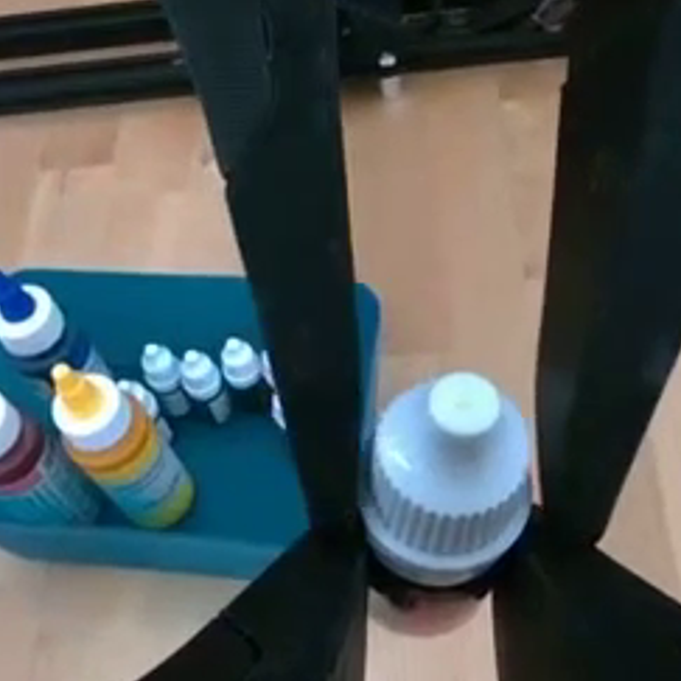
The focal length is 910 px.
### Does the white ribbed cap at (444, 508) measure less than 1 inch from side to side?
yes

